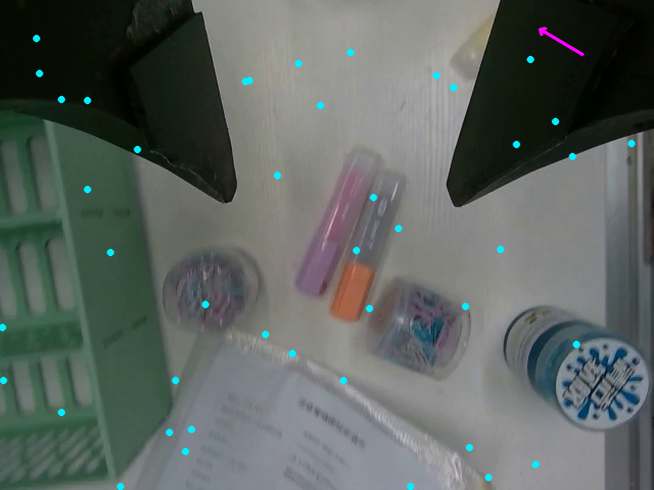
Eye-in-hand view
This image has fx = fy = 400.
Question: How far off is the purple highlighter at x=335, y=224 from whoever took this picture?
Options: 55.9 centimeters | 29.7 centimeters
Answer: 29.7 centimeters

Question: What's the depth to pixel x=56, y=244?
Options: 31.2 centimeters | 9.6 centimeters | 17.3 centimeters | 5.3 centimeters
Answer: 31.2 centimeters

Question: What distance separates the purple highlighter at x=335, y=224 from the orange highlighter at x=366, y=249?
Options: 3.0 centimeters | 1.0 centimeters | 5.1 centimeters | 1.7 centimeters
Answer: 3.0 centimeters

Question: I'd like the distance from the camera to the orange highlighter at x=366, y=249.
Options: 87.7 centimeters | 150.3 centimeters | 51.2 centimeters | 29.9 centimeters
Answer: 29.9 centimeters

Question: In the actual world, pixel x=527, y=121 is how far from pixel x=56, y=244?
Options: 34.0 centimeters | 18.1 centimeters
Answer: 34.0 centimeters

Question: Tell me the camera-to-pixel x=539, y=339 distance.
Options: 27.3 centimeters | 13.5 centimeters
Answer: 27.3 centimeters

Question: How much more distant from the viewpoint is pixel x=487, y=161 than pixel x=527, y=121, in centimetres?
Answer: 2.2 centimeters.

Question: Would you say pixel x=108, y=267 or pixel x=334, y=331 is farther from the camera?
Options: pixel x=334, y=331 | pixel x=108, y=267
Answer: pixel x=334, y=331

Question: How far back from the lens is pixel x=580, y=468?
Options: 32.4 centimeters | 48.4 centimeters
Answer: 32.4 centimeters

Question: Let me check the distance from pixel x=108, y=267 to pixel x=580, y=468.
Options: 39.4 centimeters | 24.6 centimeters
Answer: 39.4 centimeters

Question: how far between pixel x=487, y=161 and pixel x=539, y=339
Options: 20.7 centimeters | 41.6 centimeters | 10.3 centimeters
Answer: 20.7 centimeters

